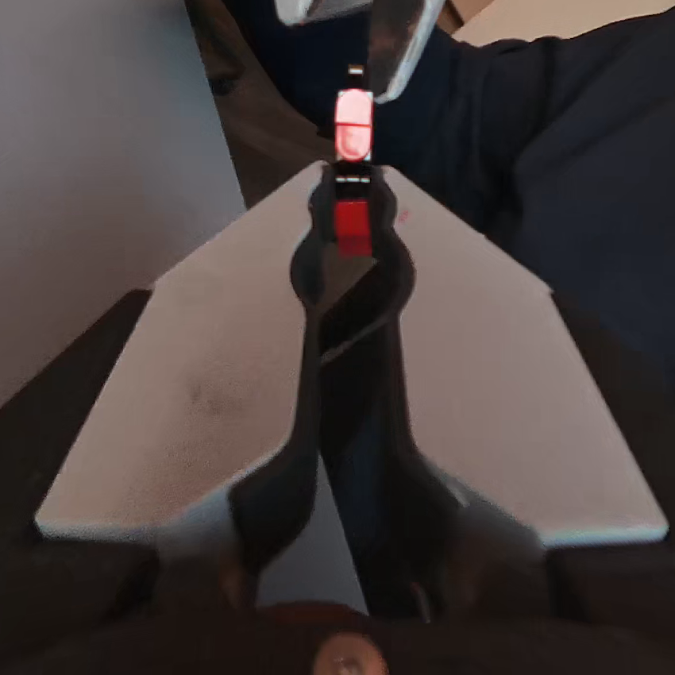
What's the range from the camera to the point at (x=368, y=558)? [meters] Answer in a sentence.
The point at (x=368, y=558) sits about 0.258 m away.
What's the range from the camera to the point at (x=318, y=521)? [meters] Answer in a sentence.
The point at (x=318, y=521) sits about 0.202 m away.
What's the range from the camera to the point at (x=349, y=536)? [meters] Answer in a sentence.
The point at (x=349, y=536) sits about 0.265 m away.
What's the range from the camera to the point at (x=157, y=72)? [meters] Answer in a sentence.
The point at (x=157, y=72) sits about 0.250 m away.
What's the range from the camera to the point at (x=372, y=42)? [meters] Answer in a sentence.
The point at (x=372, y=42) sits about 0.147 m away.
